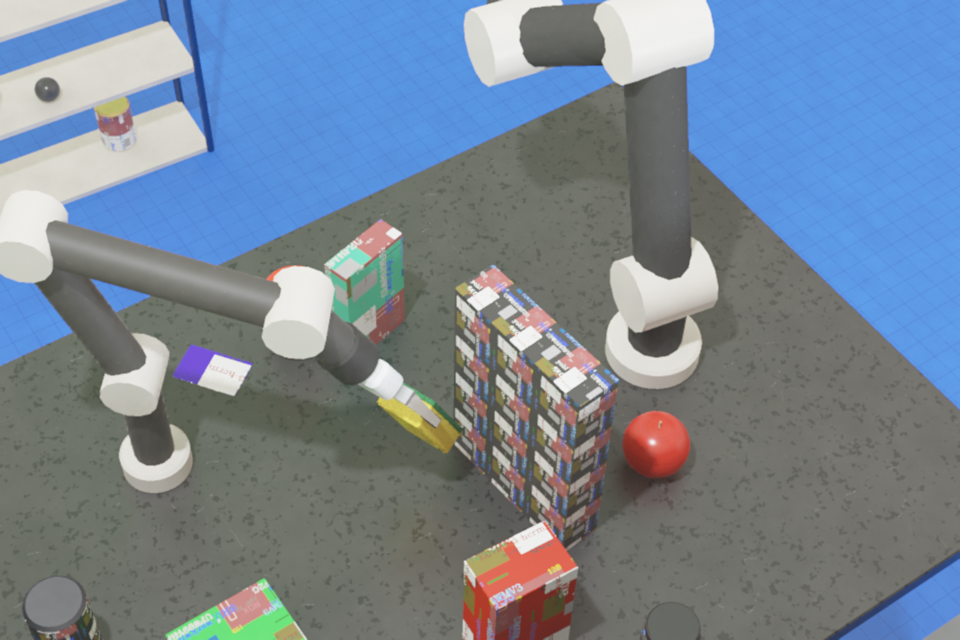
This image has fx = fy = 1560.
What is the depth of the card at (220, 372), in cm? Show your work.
Real size ≈ 8.2 cm
Endpoints: (182, 361), (243, 379)
Size in pixels = √((243 − 182)² + (379 − 361)²) = 64 px
Depth = focal length × real size / size in pixels = 1560 × 8.2 / 64 = 199.9 cm
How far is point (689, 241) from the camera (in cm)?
183.7
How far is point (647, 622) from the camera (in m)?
1.596
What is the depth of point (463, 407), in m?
1.821
